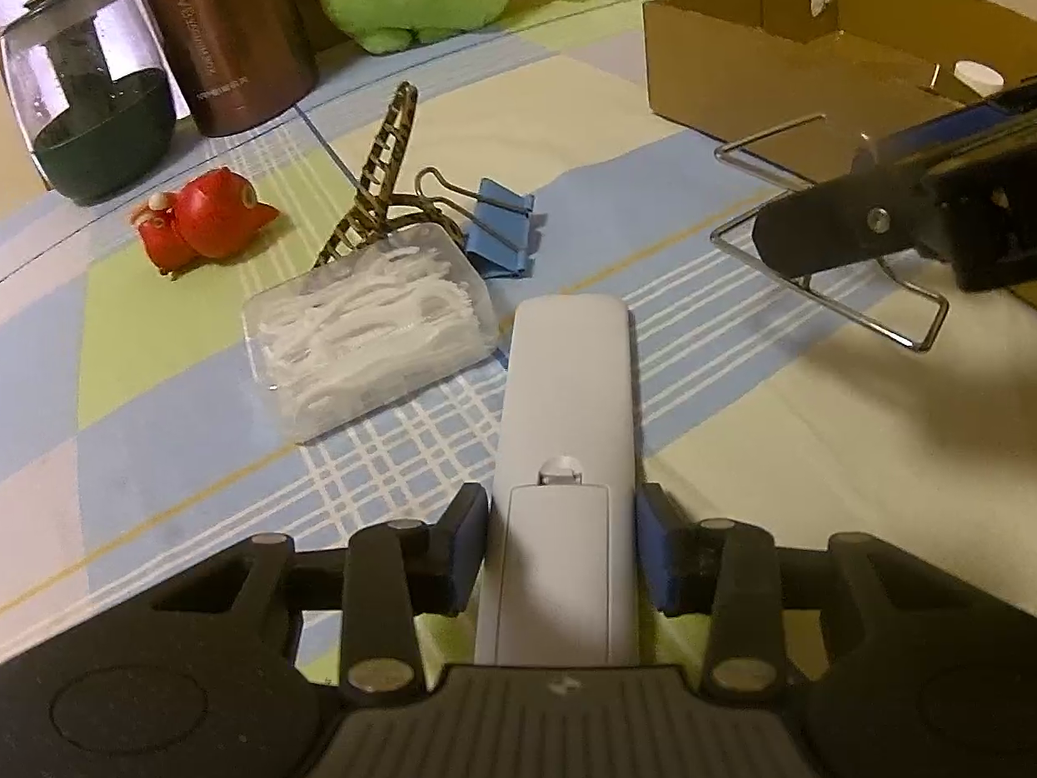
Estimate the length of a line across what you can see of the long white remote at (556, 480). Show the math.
Actual size: about 3.6 cm
Opposite edges: (494, 480), (637, 481)
Size in the image = sqrt((637 - 494)^2 + (481 - 480)^2) = 143 px
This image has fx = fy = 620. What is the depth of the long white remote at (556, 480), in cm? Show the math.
Distance from the camera = focal length * actual size / size in the image = 620 * 3.6 / 143 = 15.6 cm
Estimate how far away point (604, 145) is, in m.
0.305
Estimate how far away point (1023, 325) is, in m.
0.193
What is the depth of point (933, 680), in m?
0.052
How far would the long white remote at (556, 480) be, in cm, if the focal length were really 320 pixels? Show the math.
Distance from the camera = focal length * actual size / size in the image = 320 * 3.6 / 143 = 8.1 cm
